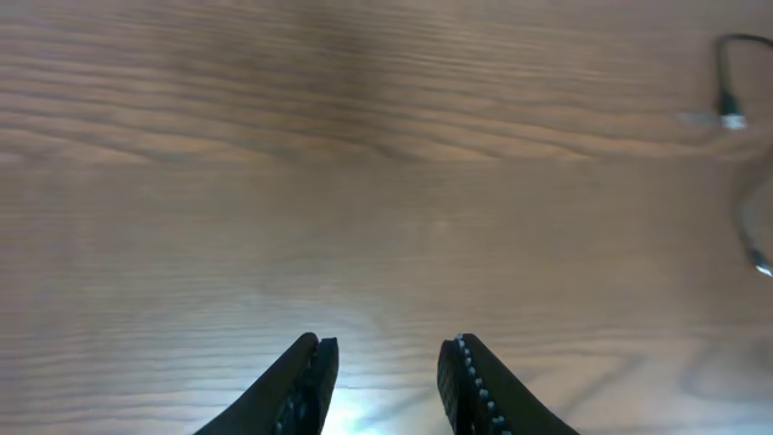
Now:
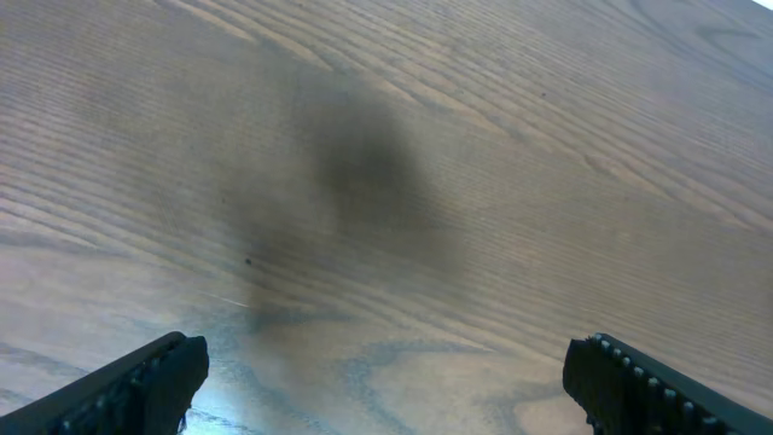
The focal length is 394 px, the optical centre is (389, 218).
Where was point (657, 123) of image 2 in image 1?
[468, 67]
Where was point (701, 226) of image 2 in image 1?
[531, 178]
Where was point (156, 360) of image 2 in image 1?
on the gripper
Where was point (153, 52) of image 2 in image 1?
out of view
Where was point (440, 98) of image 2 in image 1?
[175, 142]
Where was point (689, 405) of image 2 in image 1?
on the gripper
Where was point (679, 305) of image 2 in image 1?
[509, 278]
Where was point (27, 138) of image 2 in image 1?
out of view
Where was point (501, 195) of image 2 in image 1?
[277, 234]
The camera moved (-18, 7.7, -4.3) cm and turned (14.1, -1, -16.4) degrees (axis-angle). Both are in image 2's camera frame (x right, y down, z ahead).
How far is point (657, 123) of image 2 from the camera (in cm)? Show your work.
In image 1: (468, 67)
Lens distortion: small
Corrected for the turn = (468, 67) rotated by (-14.1, 1, 16.4) degrees = (495, 196)
Shift in x = 495 - 657 = -162 px
Pixels from centre = 495 - 389 = 106 px
Depth = (focal length * move right - pixels from centre * move ahead) / shift = (394 * (-18) - 106 * (-4.3)) / (-162) = (-7092 - (-455.8)) / (-162) = -6636.2 / (-162) = 41.0 cm
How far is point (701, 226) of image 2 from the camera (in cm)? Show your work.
In image 1: (531, 178)
Lens distortion: small
Corrected for the turn = (531, 178) rotated by (-14.1, 1, 16.4) degrees = (533, 318)
Shift in x = 533 - 701 = -168 px
Pixels from centre = 533 - 389 = 144 px
Depth = (focal length * move right - pixels from centre * move ahead) / shift = (394 * (-18) - 144 * (-4.3)) / (-168) = (-7092 - (-619.2)) / (-168) = -6472.8 / (-168) = 38.5 cm
